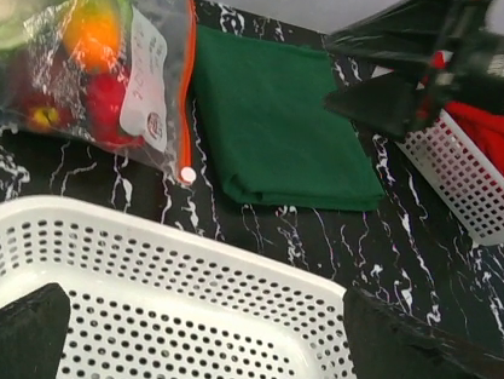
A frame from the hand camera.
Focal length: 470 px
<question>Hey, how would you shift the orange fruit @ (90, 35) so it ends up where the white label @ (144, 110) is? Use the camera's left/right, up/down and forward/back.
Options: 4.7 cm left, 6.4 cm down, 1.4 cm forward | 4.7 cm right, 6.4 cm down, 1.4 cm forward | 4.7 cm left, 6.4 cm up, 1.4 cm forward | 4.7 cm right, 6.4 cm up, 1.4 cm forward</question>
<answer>4.7 cm right, 6.4 cm down, 1.4 cm forward</answer>
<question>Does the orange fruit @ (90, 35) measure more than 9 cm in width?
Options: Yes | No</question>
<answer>No</answer>
